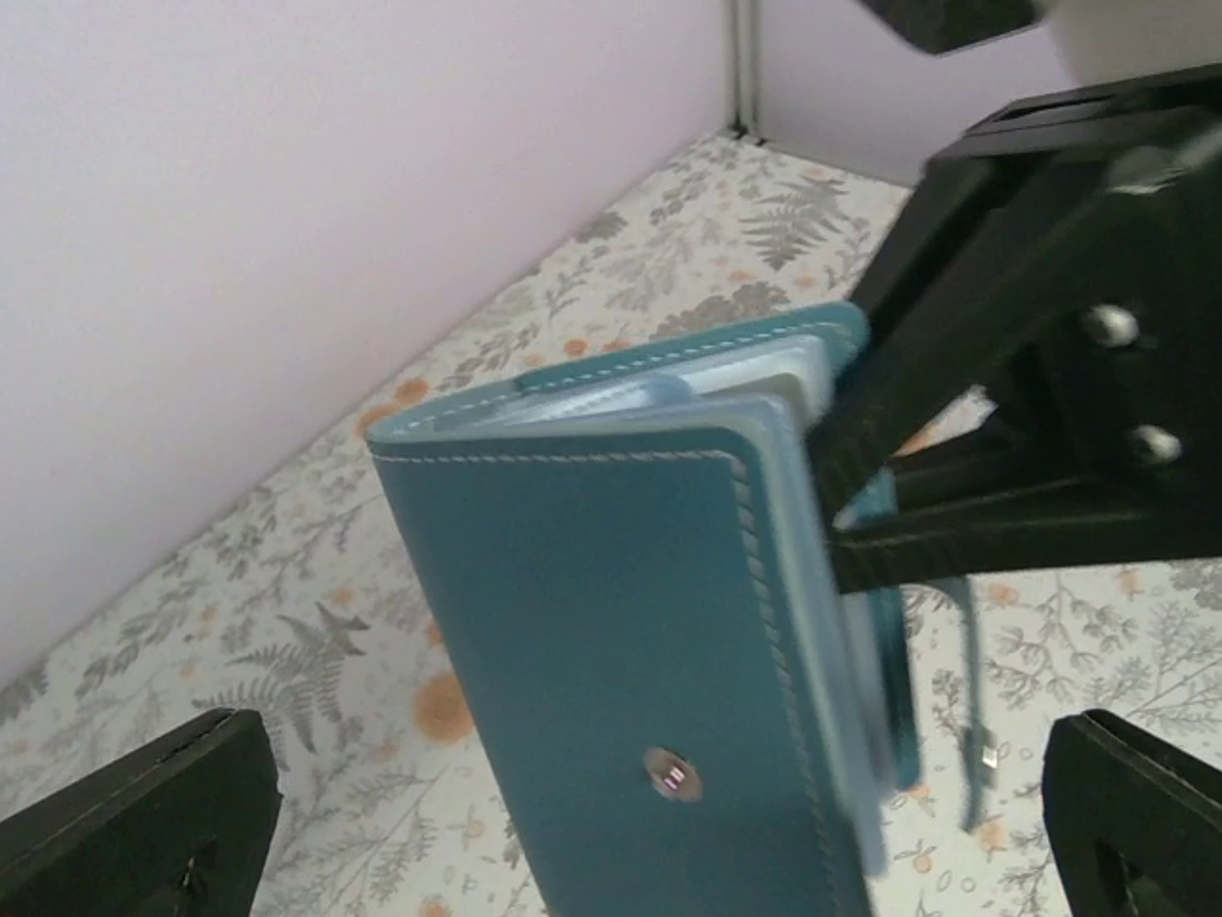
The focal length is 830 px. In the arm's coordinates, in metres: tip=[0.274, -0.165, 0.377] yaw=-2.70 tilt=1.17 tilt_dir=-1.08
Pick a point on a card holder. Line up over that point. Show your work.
Card holder: at (610, 526)
Where the gripper would land: (697, 876)
Gap right in the image ~ -0.006 m
Gap up in the image ~ 0.029 m
Image right, in the arm's axes = (cos(yaw), sin(yaw)) = (cos(-2.70), sin(-2.70)) = (-0.904, -0.427)
Image up, in the arm's axes = (-sin(yaw), cos(yaw)) = (0.427, -0.904)
Move = gap right * image right + gap up * image up = -0.006 * (-0.904, -0.427) + 0.029 * (0.427, -0.904) = (0.018, -0.024) m
Goal = tip + move = (0.274, -0.165) + (0.018, -0.024) = (0.292, -0.189) m
Length of the move = sqrt(0.018**2 + (-0.024)**2) = 0.030 m
Lined up to begin with (within 0.02 m)? 0.030 >= 0.02, so no
